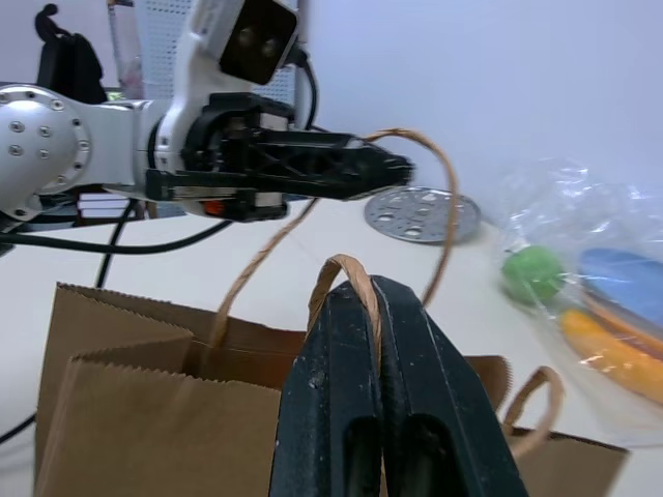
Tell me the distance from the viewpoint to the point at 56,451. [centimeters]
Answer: 14.2 centimeters
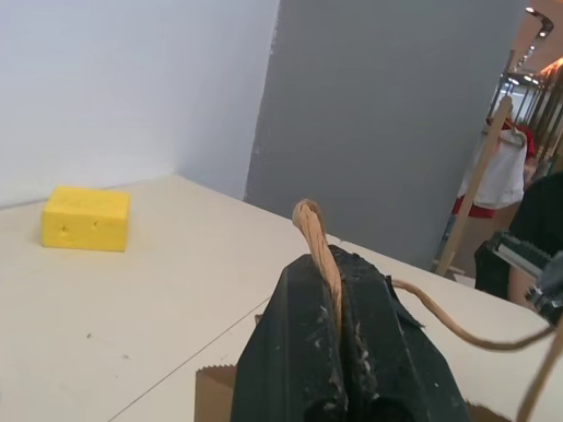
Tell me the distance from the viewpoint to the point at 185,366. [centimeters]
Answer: 36.8 centimeters
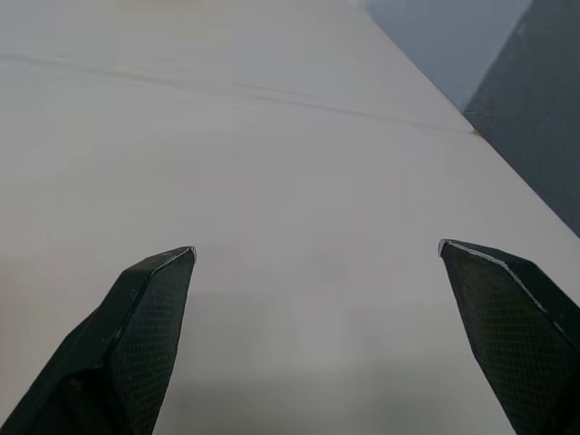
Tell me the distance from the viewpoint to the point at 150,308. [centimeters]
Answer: 7.2 centimeters
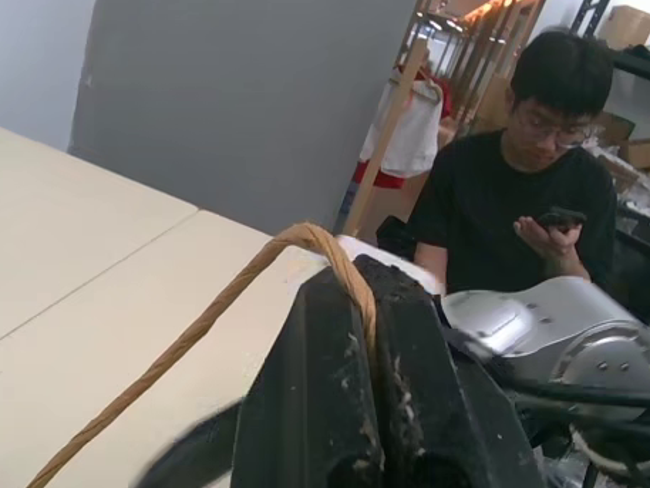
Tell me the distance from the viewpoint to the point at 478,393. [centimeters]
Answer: 6.6 centimeters
